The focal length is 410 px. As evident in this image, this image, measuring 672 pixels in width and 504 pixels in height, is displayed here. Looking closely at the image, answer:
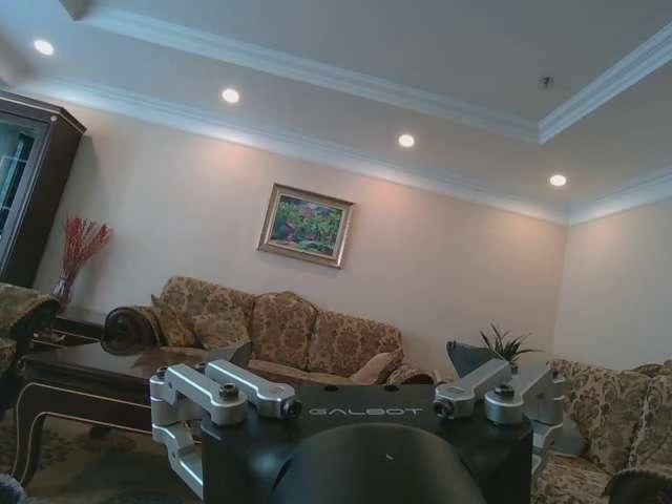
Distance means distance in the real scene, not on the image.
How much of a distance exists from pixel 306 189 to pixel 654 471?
3046 mm

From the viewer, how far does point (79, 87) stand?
3611 millimetres

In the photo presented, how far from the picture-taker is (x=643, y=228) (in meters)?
3.08

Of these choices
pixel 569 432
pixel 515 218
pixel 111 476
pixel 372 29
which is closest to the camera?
pixel 111 476

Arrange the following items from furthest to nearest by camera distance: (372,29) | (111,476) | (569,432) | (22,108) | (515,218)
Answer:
(515,218) > (22,108) > (372,29) > (569,432) > (111,476)

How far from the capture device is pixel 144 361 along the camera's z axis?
1803 millimetres

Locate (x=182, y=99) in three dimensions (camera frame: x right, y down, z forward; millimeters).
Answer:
(-1282, -1352, 3526)

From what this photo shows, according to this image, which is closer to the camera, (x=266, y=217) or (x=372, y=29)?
(x=372, y=29)

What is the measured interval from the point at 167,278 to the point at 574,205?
381.0 cm

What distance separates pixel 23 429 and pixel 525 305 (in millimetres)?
3727

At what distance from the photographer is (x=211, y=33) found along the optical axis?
271.9 cm

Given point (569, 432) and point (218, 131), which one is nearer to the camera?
point (569, 432)

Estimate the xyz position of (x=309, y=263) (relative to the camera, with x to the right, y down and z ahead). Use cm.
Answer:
(-18.8, 6.7, 362.9)

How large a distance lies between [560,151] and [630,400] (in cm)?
182.6

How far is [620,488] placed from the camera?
1237mm

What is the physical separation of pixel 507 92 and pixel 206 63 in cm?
207.0

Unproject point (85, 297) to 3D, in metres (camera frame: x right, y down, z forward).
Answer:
(-2.031, 0.350, 3.379)

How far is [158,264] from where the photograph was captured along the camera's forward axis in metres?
3.48

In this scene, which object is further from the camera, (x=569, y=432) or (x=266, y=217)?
(x=266, y=217)

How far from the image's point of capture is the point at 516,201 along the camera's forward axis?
391.4cm

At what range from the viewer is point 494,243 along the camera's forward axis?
3.84 meters

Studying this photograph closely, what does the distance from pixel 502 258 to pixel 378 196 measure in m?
1.30

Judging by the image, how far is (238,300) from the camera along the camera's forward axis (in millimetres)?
3257
